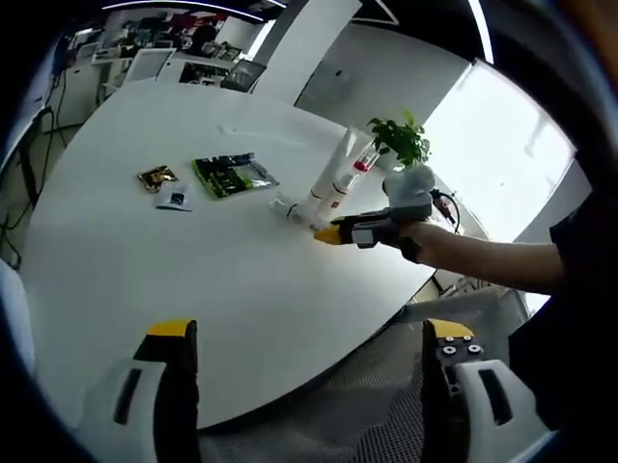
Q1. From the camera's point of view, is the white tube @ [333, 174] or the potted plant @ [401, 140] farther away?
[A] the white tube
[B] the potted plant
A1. B

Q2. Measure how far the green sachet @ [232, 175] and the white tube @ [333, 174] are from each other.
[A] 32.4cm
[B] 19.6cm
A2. B

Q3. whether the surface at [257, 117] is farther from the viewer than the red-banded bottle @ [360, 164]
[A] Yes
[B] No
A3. A

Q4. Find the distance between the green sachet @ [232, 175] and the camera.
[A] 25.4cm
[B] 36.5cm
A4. B

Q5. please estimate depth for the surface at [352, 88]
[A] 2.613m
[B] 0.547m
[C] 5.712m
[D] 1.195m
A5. A

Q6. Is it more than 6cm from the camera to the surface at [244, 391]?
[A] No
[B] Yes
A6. B

